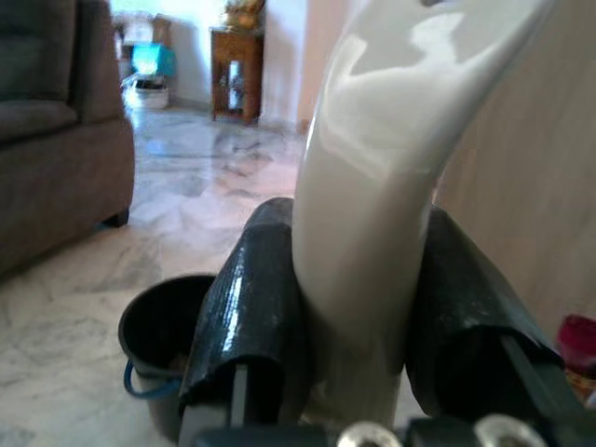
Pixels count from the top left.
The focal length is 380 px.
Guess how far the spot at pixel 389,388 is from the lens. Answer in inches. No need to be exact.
About 3 in.
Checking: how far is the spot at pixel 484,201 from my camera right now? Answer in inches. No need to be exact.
The depth is 37 in.
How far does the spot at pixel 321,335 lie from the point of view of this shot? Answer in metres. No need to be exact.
It's about 0.07 m away.
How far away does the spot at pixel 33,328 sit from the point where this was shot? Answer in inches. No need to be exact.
42 in.
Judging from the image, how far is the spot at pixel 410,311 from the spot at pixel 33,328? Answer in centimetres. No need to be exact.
Estimated: 129 cm.
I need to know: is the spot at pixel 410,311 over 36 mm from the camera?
Yes
